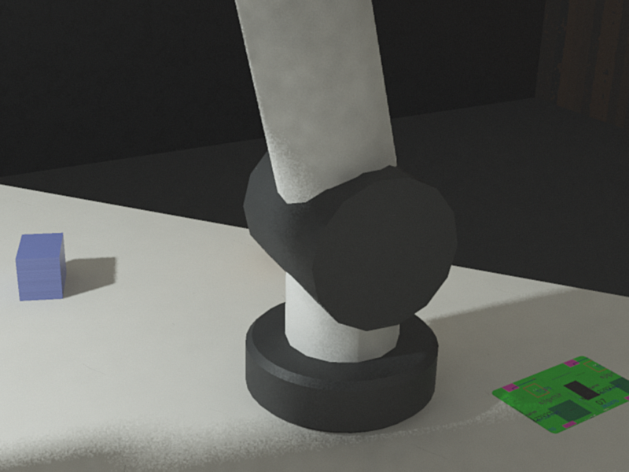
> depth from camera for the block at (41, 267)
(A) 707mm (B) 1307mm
A
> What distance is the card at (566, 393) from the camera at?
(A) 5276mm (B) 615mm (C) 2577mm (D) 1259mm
B
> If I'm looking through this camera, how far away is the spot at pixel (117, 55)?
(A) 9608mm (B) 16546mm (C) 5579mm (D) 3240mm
D
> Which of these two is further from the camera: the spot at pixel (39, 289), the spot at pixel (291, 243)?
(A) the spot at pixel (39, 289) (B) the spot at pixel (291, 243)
A
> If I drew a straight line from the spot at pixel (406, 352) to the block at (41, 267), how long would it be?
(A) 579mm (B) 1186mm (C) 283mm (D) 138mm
C
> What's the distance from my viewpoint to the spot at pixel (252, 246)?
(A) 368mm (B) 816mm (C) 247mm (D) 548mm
B
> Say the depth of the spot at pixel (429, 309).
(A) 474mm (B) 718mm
B
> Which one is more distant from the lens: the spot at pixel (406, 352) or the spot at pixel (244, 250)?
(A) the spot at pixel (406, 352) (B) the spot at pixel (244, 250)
B
